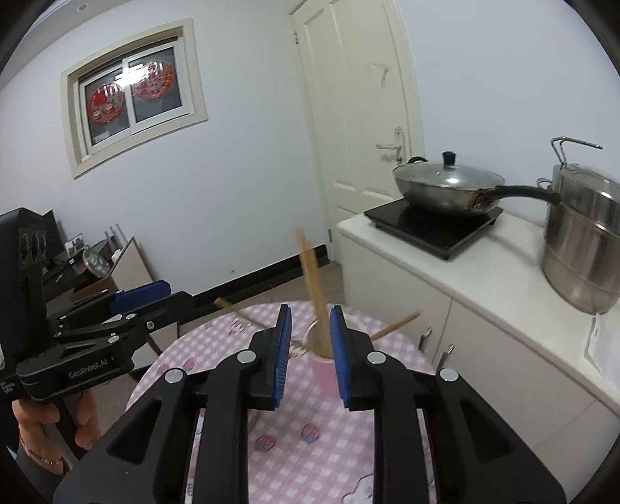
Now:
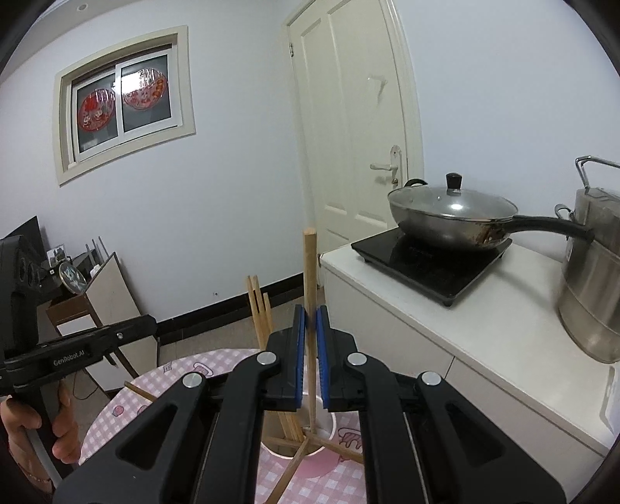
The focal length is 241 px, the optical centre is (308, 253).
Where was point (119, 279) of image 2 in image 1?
[139, 262]
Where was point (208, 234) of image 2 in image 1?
[224, 214]
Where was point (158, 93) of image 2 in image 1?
[167, 84]
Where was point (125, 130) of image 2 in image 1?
[137, 121]
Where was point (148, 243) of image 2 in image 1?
[166, 226]
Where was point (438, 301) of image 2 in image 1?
[437, 255]
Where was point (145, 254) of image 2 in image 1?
[163, 237]
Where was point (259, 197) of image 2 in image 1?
[271, 177]
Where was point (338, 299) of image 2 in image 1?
[353, 261]
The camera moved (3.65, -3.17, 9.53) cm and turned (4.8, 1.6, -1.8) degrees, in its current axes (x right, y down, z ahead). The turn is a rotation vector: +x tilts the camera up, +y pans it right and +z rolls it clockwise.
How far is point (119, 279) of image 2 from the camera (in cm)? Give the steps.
In image 1: (139, 262)
Lens distortion: too large to triangulate
Depth ≈ 110.9 cm
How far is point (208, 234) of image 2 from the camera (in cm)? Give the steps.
In image 1: (224, 214)
Lens distortion: too large to triangulate
Depth ≈ 147.5 cm
